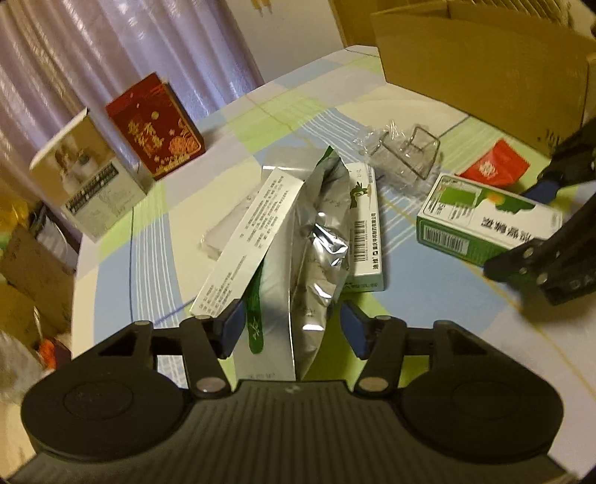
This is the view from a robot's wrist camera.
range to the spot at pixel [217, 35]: 1065 mm.
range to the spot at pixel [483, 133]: 260 mm.
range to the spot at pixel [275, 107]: 462 mm.
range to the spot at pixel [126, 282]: 302 mm.
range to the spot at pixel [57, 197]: 315 mm.
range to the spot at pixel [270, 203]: 188 mm.
